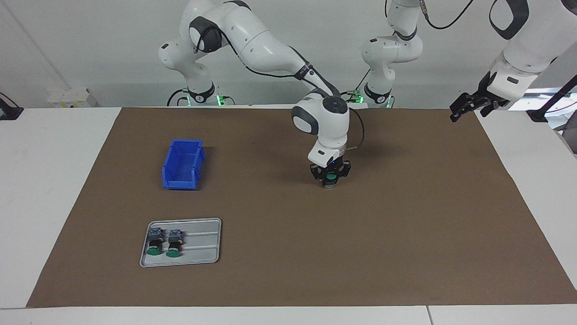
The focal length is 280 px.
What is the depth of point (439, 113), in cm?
124.1
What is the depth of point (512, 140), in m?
1.168
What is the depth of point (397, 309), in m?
0.779
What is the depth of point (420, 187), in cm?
101.2
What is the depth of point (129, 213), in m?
0.936
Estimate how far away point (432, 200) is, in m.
0.987
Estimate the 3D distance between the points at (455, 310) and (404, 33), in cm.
95.8
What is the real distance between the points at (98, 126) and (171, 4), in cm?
75.9
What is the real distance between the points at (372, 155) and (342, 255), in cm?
42.7
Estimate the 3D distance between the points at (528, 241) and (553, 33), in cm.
71.5
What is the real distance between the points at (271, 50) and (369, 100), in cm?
70.4
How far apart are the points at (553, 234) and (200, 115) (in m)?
1.376
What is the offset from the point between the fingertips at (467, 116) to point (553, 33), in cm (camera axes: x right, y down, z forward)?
-3.3, -10.0, -28.8
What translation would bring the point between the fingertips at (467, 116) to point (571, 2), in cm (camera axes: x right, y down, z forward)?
-2.7, -14.0, -31.3
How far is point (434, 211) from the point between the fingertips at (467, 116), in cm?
34.7
